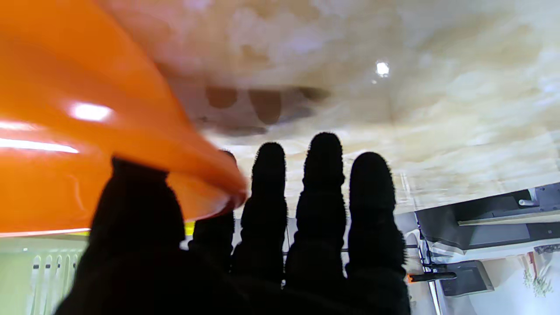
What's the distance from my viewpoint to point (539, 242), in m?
1.60
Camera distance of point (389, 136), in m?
0.16
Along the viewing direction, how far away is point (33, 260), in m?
0.26
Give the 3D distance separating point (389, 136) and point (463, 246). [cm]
178
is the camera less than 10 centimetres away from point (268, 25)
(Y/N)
Y.
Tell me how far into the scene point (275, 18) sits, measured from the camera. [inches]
3
